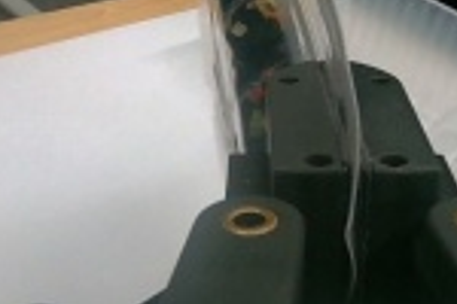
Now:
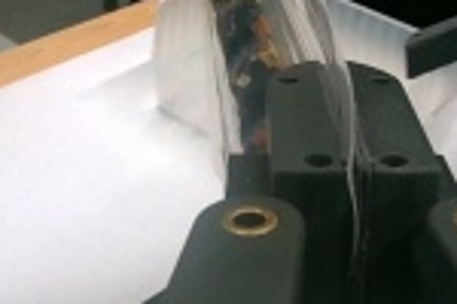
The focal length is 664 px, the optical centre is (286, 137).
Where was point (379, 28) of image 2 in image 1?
[455, 27]
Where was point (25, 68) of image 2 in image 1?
[87, 27]
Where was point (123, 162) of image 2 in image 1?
[182, 129]
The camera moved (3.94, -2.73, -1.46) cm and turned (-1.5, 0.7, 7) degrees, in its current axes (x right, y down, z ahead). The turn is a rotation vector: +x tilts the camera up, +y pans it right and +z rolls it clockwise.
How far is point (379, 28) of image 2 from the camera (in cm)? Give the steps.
Match in image 1: (455, 27)
Lens distortion: small
Corrected for the turn = (455, 27) rotated by (1.5, -0.7, -7) degrees = (432, -10)
Disparity in x = 432 - 379 = 53 px
Pixels from centre = 432 - 286 = 146 px
Depth = (focal length * move right - pixels from centre * move ahead) / disparity = (664 * 3.94 - 146 * (-1.46)) / 53 = (2616.16 - (-213.16)) / 53 = 2829.32 / 53 = 53.4 cm
